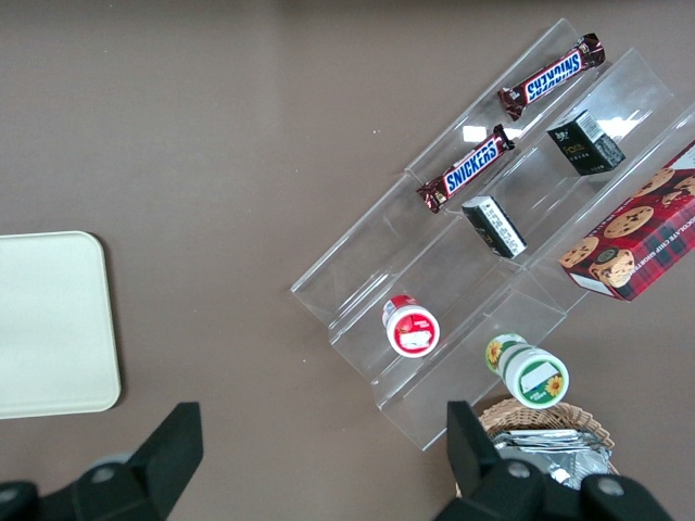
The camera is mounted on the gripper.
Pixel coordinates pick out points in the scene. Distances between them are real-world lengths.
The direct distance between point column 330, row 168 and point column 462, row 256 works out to 22.0 centimeters.
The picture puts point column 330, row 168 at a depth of 58.8 centimeters.
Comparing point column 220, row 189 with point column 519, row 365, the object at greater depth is point column 220, row 189.
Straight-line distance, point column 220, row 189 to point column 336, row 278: 19.9 centimeters.
